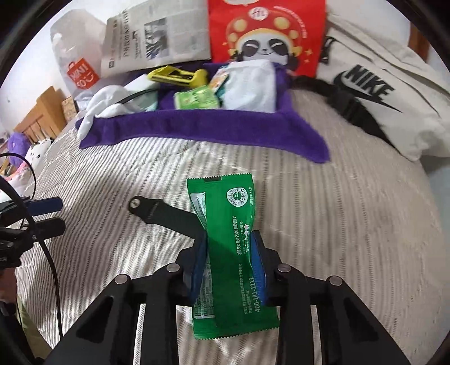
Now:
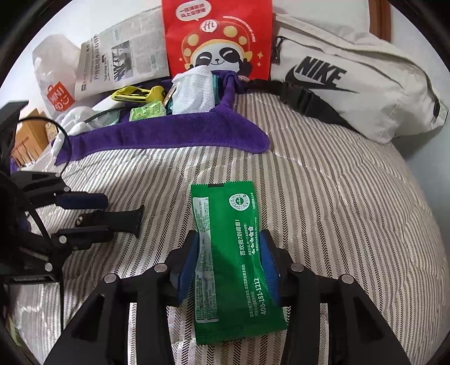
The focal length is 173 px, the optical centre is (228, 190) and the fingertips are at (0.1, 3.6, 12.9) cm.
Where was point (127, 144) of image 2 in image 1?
[176, 134]
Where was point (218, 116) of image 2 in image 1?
[287, 120]
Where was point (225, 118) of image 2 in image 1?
[292, 124]
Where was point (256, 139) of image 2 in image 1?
[320, 149]
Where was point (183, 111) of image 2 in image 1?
[242, 106]
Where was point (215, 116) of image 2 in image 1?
[283, 119]
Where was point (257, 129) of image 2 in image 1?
[321, 139]
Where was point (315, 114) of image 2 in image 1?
[359, 123]
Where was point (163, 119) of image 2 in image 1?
[224, 113]
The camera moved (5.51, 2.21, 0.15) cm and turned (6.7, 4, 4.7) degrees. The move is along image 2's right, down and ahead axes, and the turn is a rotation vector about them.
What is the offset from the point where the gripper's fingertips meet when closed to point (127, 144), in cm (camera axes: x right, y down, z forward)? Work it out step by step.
In image 1: (176, 134)
Lens distortion: too large to triangulate
Depth by eye ≈ 20.4 cm
Right of the camera ≈ -13.9 cm
Down from the camera ≈ -6.4 cm
Offset = (right, down, depth) - fingertips = (-13.9, -6.4, 20.4) - (0.1, 3.6, 12.9) = (-14.0, -10.0, 7.5) cm
Is that point where the fingertips would close? no
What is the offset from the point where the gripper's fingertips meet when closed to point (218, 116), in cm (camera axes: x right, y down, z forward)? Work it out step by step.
In image 1: (287, 120)
Lens distortion: too large to triangulate
Depth by eye ≈ 17.6 cm
Right of the camera ≈ -1.0 cm
Down from the camera ≈ -8.1 cm
Offset = (right, down, depth) - fingertips = (-1.0, -8.1, 17.6) - (0.1, 3.6, 12.9) = (-1.1, -11.7, 4.7) cm
Is that point where the fingertips would close? no
